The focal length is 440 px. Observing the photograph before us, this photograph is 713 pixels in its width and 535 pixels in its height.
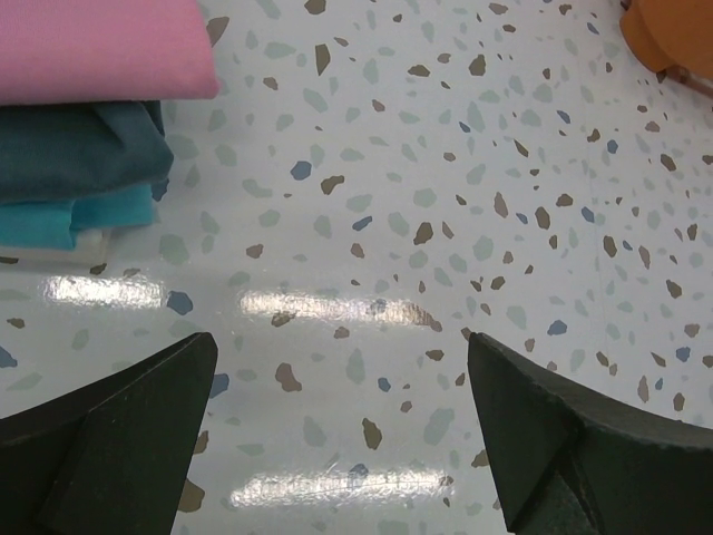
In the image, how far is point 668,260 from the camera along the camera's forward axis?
1.272ft

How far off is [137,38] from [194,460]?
20.3 cm

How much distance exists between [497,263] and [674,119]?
0.282 meters

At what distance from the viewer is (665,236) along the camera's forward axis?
393mm

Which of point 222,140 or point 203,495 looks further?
point 222,140

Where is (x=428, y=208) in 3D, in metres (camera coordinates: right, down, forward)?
(0.047, -0.045, 0.315)

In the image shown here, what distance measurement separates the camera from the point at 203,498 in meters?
0.230

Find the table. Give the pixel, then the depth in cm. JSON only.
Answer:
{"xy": [340, 369], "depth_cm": 26.9}

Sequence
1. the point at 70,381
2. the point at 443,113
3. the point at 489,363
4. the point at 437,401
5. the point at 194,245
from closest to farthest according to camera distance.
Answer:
the point at 489,363
the point at 70,381
the point at 194,245
the point at 437,401
the point at 443,113

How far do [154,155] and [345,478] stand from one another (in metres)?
0.203

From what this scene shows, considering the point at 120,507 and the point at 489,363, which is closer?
the point at 120,507

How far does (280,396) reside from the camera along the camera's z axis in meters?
0.254

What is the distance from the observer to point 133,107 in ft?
0.590

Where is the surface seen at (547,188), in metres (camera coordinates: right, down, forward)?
(0.152, -0.068, 0.357)

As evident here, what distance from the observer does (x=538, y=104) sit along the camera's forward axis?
0.375 metres

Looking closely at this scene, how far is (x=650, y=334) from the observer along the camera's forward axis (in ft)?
1.183

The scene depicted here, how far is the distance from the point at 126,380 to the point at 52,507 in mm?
33

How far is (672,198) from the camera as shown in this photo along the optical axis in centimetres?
40.7
